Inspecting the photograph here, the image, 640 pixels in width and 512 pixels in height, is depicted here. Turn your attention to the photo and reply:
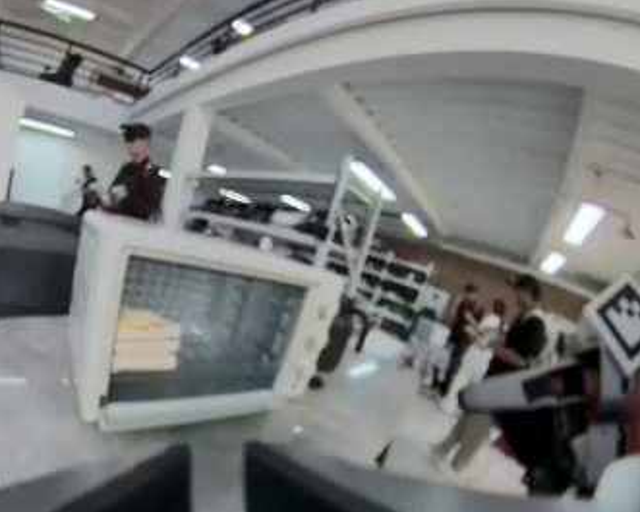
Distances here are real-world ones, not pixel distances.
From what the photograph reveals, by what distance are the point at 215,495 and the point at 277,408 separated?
25.5cm

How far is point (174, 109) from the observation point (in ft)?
10.43

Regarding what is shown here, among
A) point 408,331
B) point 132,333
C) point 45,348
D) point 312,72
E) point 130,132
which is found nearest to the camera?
point 132,333

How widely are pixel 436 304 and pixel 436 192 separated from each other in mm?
2655

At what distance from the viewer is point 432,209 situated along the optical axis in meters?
5.49

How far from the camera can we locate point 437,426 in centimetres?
314.8

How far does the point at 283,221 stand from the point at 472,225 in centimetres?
467.4

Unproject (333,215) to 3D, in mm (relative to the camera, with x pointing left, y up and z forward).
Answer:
(-88, 256, 1919)

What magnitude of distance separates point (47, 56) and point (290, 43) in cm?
433.1

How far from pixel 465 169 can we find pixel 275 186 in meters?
2.50

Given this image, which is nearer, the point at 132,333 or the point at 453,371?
the point at 132,333

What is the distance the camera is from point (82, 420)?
0.26m

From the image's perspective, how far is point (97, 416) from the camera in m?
0.25

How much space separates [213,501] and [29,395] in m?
0.30

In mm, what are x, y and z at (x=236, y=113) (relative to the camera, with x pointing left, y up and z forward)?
(990, 1941, 3677)

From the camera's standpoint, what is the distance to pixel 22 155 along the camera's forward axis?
10.425ft

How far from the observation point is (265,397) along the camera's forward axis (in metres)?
0.48

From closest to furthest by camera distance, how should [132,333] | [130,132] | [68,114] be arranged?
[132,333], [130,132], [68,114]

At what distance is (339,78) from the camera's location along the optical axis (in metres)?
2.10

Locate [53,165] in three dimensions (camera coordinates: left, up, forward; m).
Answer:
(4.448, 1.860, 3.659)

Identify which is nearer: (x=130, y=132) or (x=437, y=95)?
(x=130, y=132)

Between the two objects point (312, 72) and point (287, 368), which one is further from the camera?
point (312, 72)

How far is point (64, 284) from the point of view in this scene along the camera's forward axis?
2.087ft
